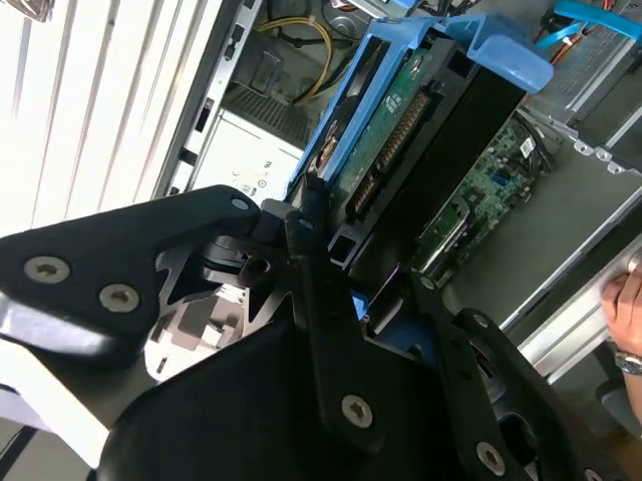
Prompt: Give me the depth of the spot at [404, 184].
Response: 124 mm

Prompt: Less than 40 mm between the lens and the spot at [192, 256]? (Y/N)
Response: N

Prompt: Camera-to-spot at [40, 181] range?
Response: 508 mm

Prompt: how far away is the spot at [45, 449] from the camera in this shot
Response: 1399 mm

Prompt: Which is more close to camera, the spot at [524, 182] or the spot at [265, 269]?
Response: the spot at [265, 269]

